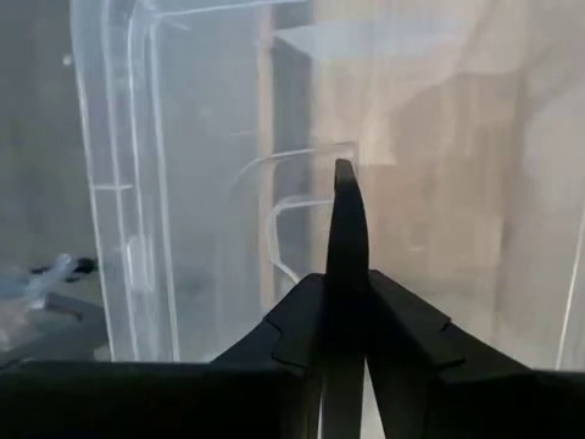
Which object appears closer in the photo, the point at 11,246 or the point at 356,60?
the point at 356,60

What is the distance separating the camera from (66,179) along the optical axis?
1664 millimetres

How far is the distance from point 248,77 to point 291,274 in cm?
16.2

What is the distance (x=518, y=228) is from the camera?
24.5 cm

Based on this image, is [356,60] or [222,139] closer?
[356,60]

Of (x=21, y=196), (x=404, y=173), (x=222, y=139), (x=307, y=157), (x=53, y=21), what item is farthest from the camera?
(x=21, y=196)

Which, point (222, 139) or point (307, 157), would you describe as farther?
point (222, 139)

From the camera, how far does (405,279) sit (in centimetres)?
28.3

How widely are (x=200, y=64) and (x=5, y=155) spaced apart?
1957 mm

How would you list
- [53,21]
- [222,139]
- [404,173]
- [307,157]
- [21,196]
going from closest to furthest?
1. [404,173]
2. [307,157]
3. [222,139]
4. [53,21]
5. [21,196]

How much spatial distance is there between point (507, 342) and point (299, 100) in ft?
0.737

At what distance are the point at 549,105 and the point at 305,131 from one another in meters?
0.158

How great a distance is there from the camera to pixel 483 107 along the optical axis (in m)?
0.243

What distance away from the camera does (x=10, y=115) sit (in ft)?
5.804

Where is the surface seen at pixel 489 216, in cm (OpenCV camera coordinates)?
(12.8, -0.2, 25.1)

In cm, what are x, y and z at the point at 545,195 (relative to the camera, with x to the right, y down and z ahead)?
(15.5, -1.5, 23.6)

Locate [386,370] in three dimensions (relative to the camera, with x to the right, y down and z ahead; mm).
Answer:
(19, 31, 79)

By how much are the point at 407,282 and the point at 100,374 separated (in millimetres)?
268

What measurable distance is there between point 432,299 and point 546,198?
0.099 m

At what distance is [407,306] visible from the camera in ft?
0.263

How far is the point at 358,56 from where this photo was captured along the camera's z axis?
0.272 metres

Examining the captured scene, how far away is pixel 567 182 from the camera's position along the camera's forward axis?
229 millimetres

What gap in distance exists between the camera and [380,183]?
0.279 m
